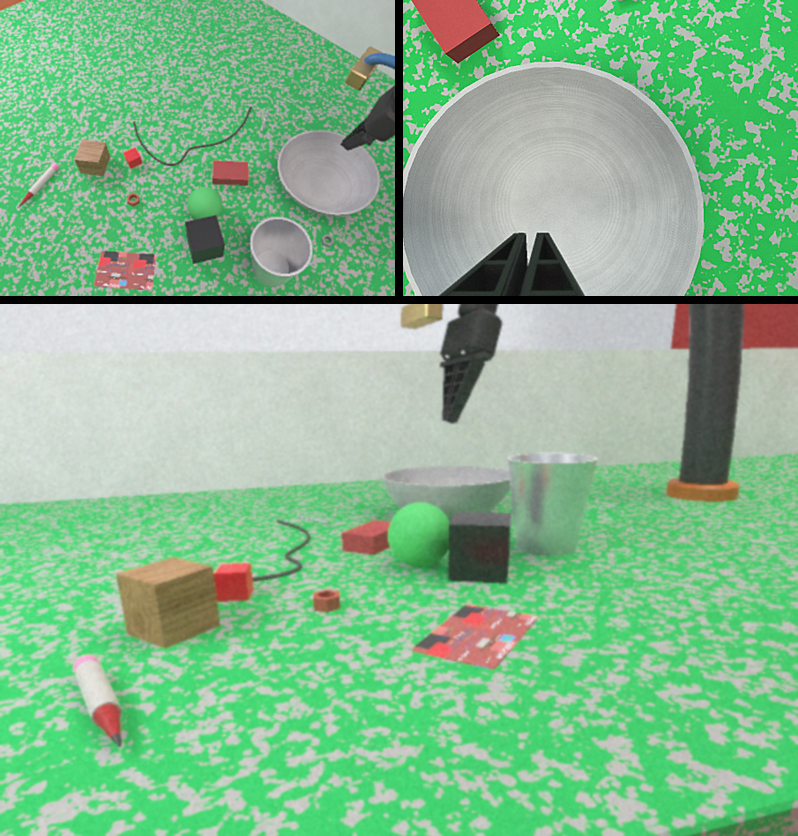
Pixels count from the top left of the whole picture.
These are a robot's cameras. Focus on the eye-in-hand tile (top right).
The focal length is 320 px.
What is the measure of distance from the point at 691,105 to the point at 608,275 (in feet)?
0.408

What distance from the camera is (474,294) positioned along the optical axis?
0.073 meters

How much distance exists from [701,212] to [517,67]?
0.123m

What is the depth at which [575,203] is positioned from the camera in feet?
0.700

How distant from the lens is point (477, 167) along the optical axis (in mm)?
205

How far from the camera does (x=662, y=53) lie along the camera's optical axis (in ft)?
0.741

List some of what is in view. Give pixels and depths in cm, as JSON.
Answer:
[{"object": "block", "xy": [450, 9], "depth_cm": 21.1}, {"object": "bowl", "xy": [562, 183], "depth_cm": 21.5}]

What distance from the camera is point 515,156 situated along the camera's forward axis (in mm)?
215

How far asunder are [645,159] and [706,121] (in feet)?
0.184

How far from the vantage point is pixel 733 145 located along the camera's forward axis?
0.220 metres

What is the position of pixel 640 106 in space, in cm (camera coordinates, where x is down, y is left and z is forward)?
(-2.3, -2.2, 17.6)

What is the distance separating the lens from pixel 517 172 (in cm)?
21.5

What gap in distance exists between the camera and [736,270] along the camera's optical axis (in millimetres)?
212

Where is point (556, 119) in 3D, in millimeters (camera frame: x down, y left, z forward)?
(-19, 28, 208)
